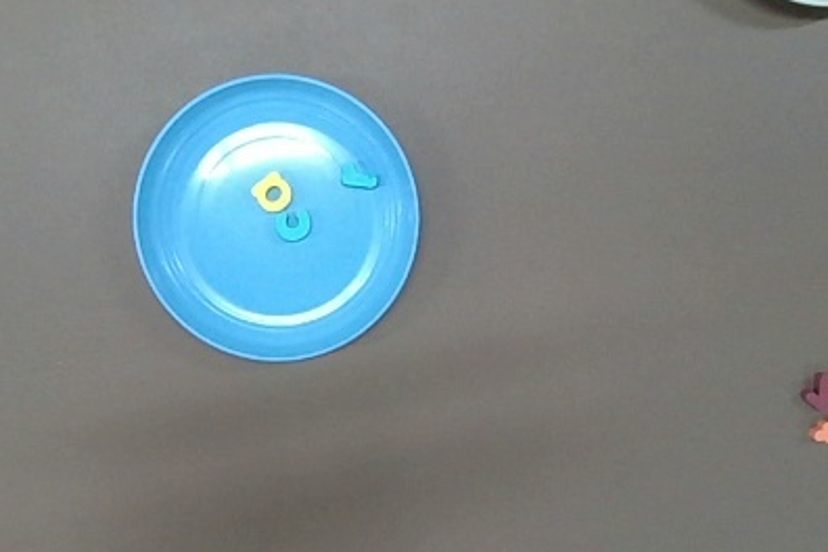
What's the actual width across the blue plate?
about 0.196m
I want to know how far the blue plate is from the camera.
about 0.571m
